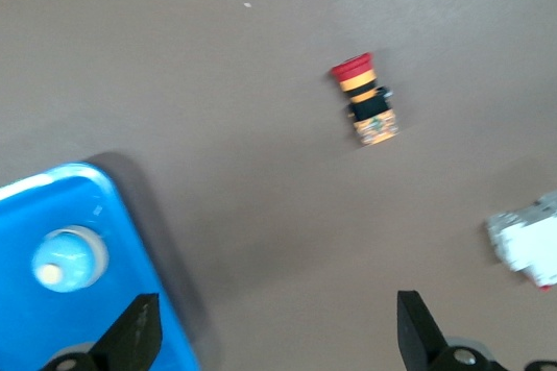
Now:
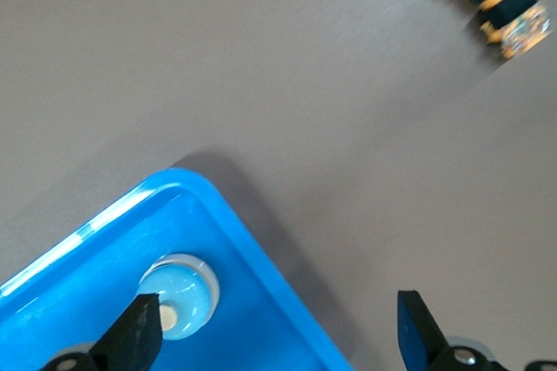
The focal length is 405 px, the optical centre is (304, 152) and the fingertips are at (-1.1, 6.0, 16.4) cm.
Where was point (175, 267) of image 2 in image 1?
[73, 237]
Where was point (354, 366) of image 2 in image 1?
[195, 348]
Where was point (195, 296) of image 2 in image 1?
[84, 263]
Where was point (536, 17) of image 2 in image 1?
[387, 120]
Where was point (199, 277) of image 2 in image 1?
[92, 250]
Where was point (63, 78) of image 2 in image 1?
[16, 67]
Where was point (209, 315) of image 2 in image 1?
[92, 280]
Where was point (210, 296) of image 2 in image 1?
[96, 266]
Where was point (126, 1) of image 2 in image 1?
[81, 20]
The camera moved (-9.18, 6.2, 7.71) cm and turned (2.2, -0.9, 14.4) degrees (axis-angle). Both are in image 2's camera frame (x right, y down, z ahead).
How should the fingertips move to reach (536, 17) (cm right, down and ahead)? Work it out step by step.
Match in image 1: (387, 120)
Lens distortion: small
Corrected for the turn = (387, 120) rotated by (-2.2, 0.9, -14.4) degrees = (385, 115)
Parallax in x = 385 - 536 = -151 px
Pixels from centre = 385 - 304 = 81 px
Depth = (focal length × move right - pixels from centre × move ahead) / parallax = (405 × (-9.18) - 81 × 7.71) / (-151) = (-3717.9 - 624.51) / (-151) = -4342.41 / (-151) = 28.8 cm
Right of the camera ≈ 16.7 cm
Down from the camera ≈ -9.7 cm
Offset = (right, down, depth) - fingertips = (16.7, -9.7, 28.8) - (-1.1, 6.0, 16.4) = (17.8, -15.7, 12.4) cm
Between the fingers? no
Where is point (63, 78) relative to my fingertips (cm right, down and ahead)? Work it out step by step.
Match in image 1: (16, 67)
Lens distortion: small
Corrected for the turn = (16, 67) rotated by (-2.2, 0.9, -14.4) degrees = (17, 156)
Parallax in y = 156 - 78 = 78 px
Pixels from centre = 156 - 152 = 4 px
Depth = (focal length × move down - pixels from centre × move ahead) / parallax = (405 × 6.2 - 4 × 7.71) / 78 = (2511 - 30.84) / 78 = 2480.16 / 78 = 31.8 cm
Right of the camera ≈ -19.2 cm
Down from the camera ≈ -5.9 cm
Offset = (right, down, depth) - fingertips = (-19.2, -5.9, 31.8) - (-1.1, 6.0, 16.4) = (-18.1, -11.9, 15.4) cm
Between the fingers? no
